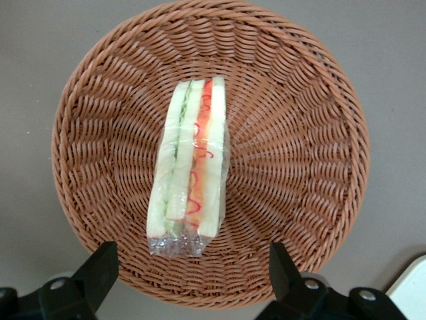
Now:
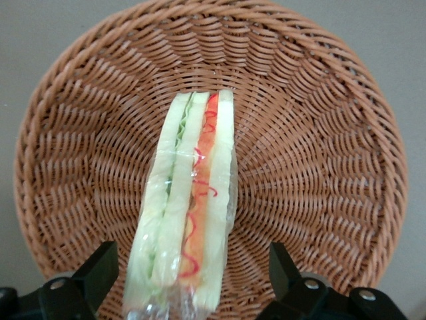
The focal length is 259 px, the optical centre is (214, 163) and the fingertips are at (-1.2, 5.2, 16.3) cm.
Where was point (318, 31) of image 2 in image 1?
[288, 24]
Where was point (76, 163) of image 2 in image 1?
[99, 145]
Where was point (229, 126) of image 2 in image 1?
[221, 105]
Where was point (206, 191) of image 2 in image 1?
[204, 154]
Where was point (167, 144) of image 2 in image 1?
[172, 121]
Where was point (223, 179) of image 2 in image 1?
[217, 144]
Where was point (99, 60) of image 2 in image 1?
[115, 58]
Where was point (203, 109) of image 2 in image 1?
[200, 93]
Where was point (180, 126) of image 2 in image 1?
[182, 107]
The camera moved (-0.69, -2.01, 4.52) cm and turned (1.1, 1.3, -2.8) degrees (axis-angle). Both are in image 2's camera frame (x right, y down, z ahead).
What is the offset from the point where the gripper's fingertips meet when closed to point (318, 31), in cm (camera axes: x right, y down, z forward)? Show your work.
Same point in image 1: (288, 24)
Lens distortion: small
Without the rotation = (288, 24) rotated by (-1.1, -1.3, 2.8) degrees = (287, 35)
Disparity in x = 287 - 318 = -31 px
Pixels from centre = 287 - 214 = 73 px
Depth = (focal length * move right - pixels from centre * move ahead) / disparity = (259 * (-0.69) - 73 * 4.52) / (-31) = (-178.71 - 329.96) / (-31) = -508.67 / (-31) = 16.4 cm
Right of the camera = (x - centre x) * depth / focal length = (318 - 214) * 16.4 / 259 = 6.6 cm
Down from the camera = (y - centre y) * depth / focal length = (31 - 163) * 16.4 / 259 = -8.4 cm
From the fingertips = (right, down, depth) - fingertips = (6.6, -8.4, 16.4) - (-1.2, 5.2, 16.3) = (7.8, -13.6, 0.1) cm
Between the fingers? no
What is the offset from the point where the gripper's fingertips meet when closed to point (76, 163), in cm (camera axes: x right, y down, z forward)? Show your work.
Same point in image 1: (99, 145)
Lens distortion: small
Without the rotation = (99, 145) rotated by (-1.1, -1.3, 2.8) degrees = (93, 144)
Disparity in y = 144 - 163 = -19 px
Pixels from centre = 144 - 163 = -19 px
Depth = (focal length * move down - pixels from centre * move ahead) / disparity = (259 * (-2.01) - (-19) * 4.52) / (-19) = (-520.59 - (-85.88)) / (-19) = -434.71 / (-19) = 22.9 cm
Right of the camera = (x - centre x) * depth / focal length = (76 - 214) * 22.9 / 259 = -12.2 cm
Down from the camera = (y - centre y) * depth / focal length = (163 - 163) * 22.9 / 259 = 0.0 cm
From the fingertips = (right, down, depth) - fingertips = (-12.2, 0.0, 22.9) - (-1.2, 5.2, 16.3) = (-11.0, -5.2, 6.6) cm
Between the fingers? no
